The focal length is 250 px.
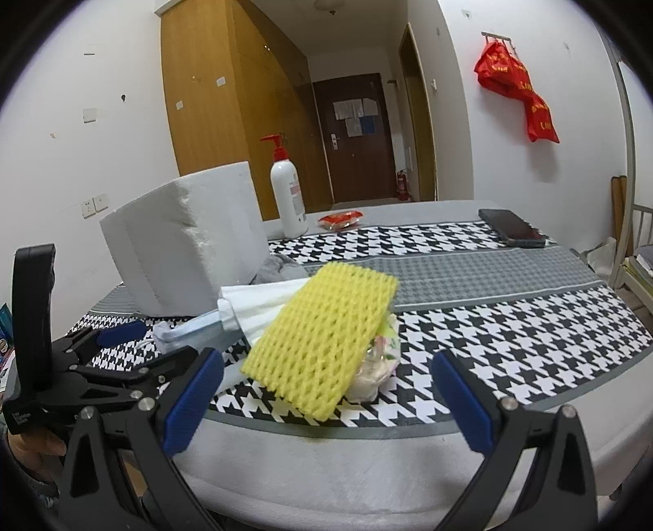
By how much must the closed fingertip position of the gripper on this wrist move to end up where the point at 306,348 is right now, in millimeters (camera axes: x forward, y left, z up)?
(15, 13, -5)

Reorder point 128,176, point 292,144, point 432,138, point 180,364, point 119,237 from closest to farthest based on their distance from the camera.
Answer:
point 180,364 < point 119,237 < point 128,176 < point 432,138 < point 292,144

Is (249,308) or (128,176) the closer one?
(249,308)

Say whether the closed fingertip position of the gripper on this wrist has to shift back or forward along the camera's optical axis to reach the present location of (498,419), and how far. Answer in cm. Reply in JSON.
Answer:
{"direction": "back", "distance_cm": 7.4}

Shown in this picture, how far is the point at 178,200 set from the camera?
19.9 cm

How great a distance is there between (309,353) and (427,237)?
28.9cm

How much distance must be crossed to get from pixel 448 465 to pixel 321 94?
4052 millimetres

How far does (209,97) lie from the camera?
1124 millimetres

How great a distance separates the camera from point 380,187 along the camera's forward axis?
3.61 meters

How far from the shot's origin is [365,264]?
1.033 feet

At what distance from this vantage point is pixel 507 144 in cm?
92.2

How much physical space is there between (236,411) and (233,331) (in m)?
0.07

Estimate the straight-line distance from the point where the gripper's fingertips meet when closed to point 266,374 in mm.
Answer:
42

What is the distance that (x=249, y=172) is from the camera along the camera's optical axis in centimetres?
33.2

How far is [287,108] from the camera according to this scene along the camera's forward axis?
76.31 inches

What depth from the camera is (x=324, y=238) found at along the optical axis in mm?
424

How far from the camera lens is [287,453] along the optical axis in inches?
4.82

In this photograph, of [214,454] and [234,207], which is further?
[234,207]

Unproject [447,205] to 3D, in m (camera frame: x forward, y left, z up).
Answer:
(0.483, -0.263, 0.158)

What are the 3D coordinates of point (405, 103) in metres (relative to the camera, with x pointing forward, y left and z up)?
(2.306, -0.914, 2.053)

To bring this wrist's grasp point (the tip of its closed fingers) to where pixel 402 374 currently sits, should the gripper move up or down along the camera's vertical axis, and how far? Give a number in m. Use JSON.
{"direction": "down", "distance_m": 0.031}

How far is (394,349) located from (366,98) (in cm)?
389.2

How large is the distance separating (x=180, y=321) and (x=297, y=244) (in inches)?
9.16

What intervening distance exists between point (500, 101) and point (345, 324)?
145.6 centimetres

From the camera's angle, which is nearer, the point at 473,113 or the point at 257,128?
the point at 473,113

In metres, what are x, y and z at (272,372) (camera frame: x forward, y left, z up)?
(0.138, 0.032, -0.056)

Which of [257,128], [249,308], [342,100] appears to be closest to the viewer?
[249,308]
